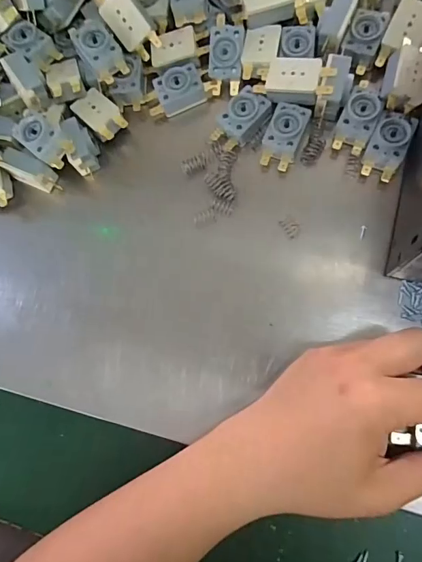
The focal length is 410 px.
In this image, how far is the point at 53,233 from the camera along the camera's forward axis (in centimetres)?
34.4

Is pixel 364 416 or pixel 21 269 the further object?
pixel 21 269

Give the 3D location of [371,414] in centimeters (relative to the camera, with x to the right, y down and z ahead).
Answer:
(7.8, 6.5, 19.9)

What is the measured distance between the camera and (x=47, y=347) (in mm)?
325

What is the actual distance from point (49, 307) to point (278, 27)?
11.19 inches

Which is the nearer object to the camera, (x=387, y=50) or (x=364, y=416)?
(x=364, y=416)

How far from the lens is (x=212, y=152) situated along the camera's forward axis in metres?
0.324

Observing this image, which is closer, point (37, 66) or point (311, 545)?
point (311, 545)

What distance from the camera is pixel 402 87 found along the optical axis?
0.943ft

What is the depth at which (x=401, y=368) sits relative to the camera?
22.4cm

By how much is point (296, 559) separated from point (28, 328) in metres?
0.261

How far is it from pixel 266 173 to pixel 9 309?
233 millimetres

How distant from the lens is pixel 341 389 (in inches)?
8.32

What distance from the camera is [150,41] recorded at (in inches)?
13.11

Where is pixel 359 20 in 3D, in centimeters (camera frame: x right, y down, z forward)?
(11.2, -19.8, 31.3)

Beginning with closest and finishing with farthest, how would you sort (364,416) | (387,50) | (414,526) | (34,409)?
(364,416), (414,526), (387,50), (34,409)

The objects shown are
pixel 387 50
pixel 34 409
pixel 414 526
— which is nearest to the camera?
pixel 414 526

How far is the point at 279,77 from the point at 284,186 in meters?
0.078

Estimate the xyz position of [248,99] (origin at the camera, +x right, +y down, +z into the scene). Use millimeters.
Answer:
(28, -137, 312)

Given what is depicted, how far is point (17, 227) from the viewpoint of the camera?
0.345 metres

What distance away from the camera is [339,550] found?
0.930 ft

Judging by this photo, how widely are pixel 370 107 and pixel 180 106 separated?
14.7cm

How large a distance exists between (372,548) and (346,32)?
37.1 cm
